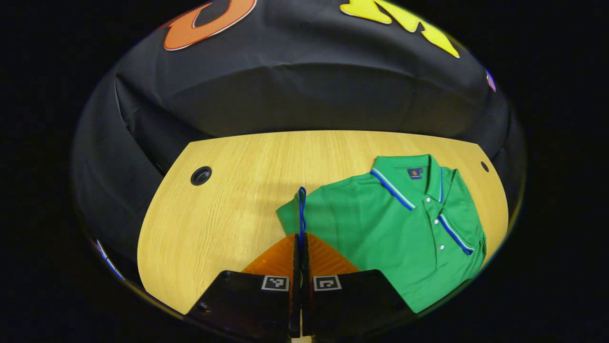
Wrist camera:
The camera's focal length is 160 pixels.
[request] Looking at this photo, what's the depth of the spot at (397, 236)? Use a full sentence.
[reply] Relative to the camera, the spot at (397, 236) sits at a depth of 16.4 cm.
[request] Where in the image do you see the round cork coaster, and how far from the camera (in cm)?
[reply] I can't find the round cork coaster in this picture.
[request] I'm trying to tell which is farther from the camera, the spot at (278, 247) or the tabletop at (238, 197). Use a full sentence.
[reply] In terms of distance to the camera, between the spot at (278, 247) and the tabletop at (238, 197) the larger belongs to the tabletop at (238, 197).
[request] Depth reading at the spot at (286, 256)? Use a full sentence.
[reply] Looking through the camera, the spot at (286, 256) is about 9.9 cm away.
